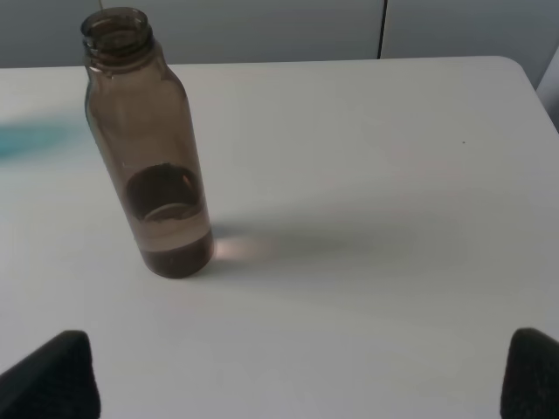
How far do you reckon the spot at pixel (493,404) is from the spot at pixel (56,61)?
A. 41.0 inches B. 27.7 inches C. 18.7 inches
-> B
From the spot at pixel (202,70), how far is the spot at pixel (226,315)?
A. 23.4 inches B. 7.6 inches C. 13.3 inches
-> C
How far away from the viewer does the spot at pixel (226,315) sit?
A. 16.0 inches B. 7.6 inches
-> A
Report the depth value at the spot at pixel (196,133).
A. 22.0 inches B. 44.6 inches
-> A
does the spot at pixel (164,380) sit closer to the lens than the spot at pixel (56,61) does
A. No B. Yes
-> B
Can you measure the spot at pixel (164,380) to the spot at pixel (196,133)?
A. 5.9 inches B. 10.8 inches
-> B
